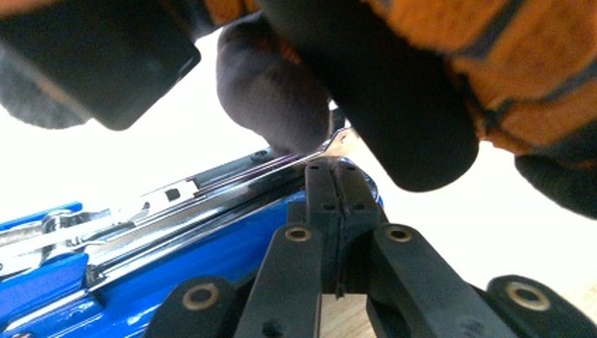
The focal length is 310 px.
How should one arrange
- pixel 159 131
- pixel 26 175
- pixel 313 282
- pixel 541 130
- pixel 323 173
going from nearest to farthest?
pixel 541 130
pixel 313 282
pixel 323 173
pixel 26 175
pixel 159 131

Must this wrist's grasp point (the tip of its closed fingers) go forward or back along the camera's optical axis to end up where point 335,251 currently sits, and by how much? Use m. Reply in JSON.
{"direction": "back", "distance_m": 0.024}

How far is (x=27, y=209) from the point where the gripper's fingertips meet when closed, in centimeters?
13.6

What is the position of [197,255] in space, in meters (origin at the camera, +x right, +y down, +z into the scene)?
(-0.033, 0.028, 0.099)

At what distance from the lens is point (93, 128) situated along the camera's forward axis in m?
0.197

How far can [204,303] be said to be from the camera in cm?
6.1

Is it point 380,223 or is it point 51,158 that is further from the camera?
point 51,158

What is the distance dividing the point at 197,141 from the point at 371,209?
0.423ft

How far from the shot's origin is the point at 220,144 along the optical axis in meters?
0.182

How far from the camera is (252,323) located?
0.176 feet

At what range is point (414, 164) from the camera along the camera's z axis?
0.061 meters

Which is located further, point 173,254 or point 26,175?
point 26,175

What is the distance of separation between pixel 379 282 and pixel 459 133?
0.043 meters

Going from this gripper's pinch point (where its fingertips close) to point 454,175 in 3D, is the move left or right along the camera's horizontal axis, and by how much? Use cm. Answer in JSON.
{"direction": "right", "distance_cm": 2.2}

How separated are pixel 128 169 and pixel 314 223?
123mm

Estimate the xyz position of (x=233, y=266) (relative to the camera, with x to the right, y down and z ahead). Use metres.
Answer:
(-0.022, 0.033, 0.102)

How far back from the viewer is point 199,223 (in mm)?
104

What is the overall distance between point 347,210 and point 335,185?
1.7cm

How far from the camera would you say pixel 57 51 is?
0.037m

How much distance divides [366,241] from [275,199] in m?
0.040

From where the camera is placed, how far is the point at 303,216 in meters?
0.097

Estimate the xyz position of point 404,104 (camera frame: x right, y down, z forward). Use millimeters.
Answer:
(18, -11, 52)

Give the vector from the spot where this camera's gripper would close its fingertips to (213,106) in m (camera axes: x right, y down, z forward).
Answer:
(-0.072, -0.053, 0.110)

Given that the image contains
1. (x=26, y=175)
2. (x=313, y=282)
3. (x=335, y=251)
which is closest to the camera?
(x=313, y=282)

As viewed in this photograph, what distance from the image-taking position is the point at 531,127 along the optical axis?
43 millimetres

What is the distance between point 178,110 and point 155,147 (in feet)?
0.154

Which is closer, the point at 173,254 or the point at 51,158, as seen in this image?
the point at 173,254
